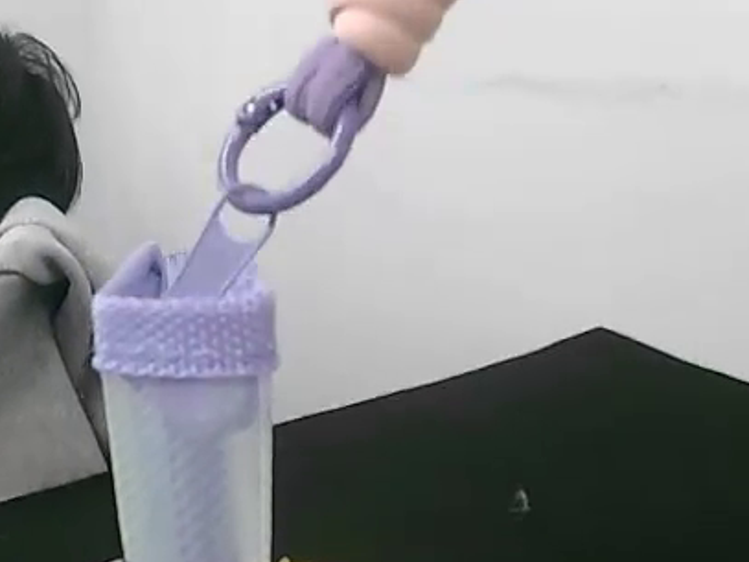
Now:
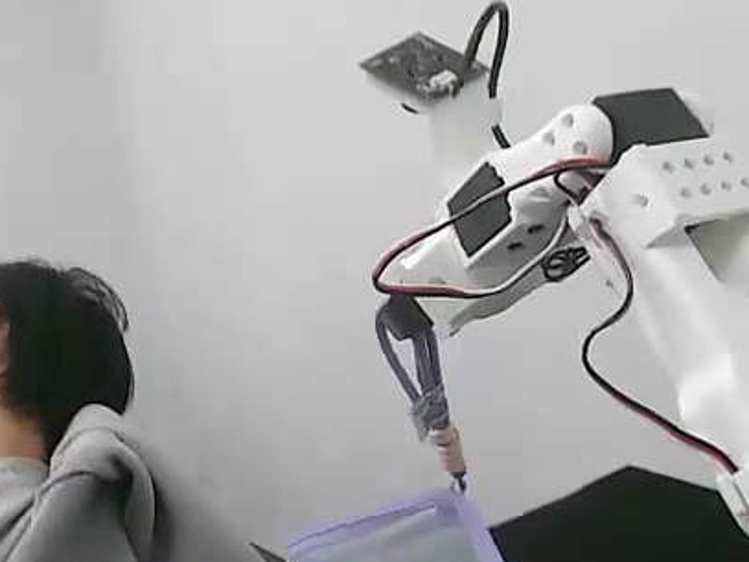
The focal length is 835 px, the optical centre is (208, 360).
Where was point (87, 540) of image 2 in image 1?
[12, 349]
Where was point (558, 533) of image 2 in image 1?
[526, 388]
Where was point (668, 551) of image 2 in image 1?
[641, 420]
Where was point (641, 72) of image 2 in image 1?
out of view
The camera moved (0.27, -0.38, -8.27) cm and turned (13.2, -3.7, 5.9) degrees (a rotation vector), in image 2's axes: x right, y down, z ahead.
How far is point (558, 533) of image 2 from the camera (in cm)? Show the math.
Match in image 1: (526, 388)
Lens distortion: small
With the camera's turn undone = (526, 388) rotated by (-13.2, 3.7, -5.9) degrees = (612, 551)
Shift in x = 612 - 558 = 54 px
Pixels from centre = 612 - 208 = 404 px
Depth = (focal length × move right - pixels from centre × move ahead) / shift = (835 × 0.27 - 404 × (-8.27)) / 54 = (225.45 - (-3341.08)) / 54 = 3566.53 / 54 = 66.0 cm
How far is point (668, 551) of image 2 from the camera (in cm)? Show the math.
Match in image 1: (641, 420)
Lens distortion: small
With the camera's turn undone = (641, 420) rotated by (-13.2, 3.7, -5.9) degrees = (745, 574)
Shift in x = 745 - 668 = 77 px
Pixels from centre = 745 - 208 = 537 px
Depth = (focal length × move right - pixels from centre × move ahead) / shift = (835 × 0.27 - 537 × (-8.27)) / 77 = (225.45 - (-4440.99)) / 77 = 4666.44 / 77 = 60.6 cm
